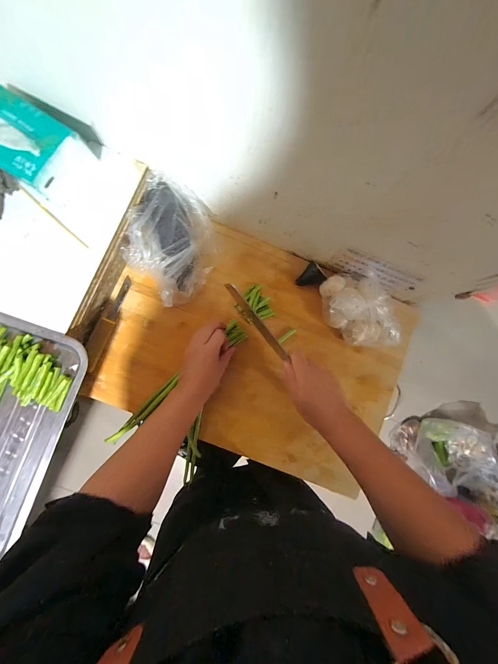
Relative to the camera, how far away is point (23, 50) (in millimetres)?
346

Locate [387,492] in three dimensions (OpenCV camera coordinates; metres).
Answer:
(0.158, 0.184, 0.294)

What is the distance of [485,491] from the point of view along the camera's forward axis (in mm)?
1062

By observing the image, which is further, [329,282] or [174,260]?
[329,282]

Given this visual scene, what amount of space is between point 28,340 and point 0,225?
0.176 metres

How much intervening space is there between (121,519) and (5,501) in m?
0.252

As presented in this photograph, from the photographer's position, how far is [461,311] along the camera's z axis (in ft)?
4.327

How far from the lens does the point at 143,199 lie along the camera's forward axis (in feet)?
1.393

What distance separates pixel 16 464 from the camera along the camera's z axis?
0.373m

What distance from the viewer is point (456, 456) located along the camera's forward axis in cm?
111.9

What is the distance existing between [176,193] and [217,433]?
0.418 m

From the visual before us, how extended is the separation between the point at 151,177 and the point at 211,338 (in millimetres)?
275

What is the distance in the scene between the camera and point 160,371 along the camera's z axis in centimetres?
47.9

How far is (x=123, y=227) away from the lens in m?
0.409

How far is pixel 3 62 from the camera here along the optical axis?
34.4 cm

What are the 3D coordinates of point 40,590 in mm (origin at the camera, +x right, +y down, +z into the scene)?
(-162, 201, 200)

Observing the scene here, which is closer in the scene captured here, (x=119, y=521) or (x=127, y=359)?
(x=119, y=521)

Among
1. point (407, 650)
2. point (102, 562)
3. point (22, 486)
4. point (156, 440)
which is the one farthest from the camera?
point (22, 486)

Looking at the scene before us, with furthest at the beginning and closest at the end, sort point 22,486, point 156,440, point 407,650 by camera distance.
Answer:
point 22,486 > point 156,440 > point 407,650

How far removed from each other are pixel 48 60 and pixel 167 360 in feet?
1.537

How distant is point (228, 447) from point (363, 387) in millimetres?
280

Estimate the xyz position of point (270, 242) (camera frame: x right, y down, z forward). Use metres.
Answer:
(0.043, -0.176, 0.507)

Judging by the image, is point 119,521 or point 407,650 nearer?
point 407,650
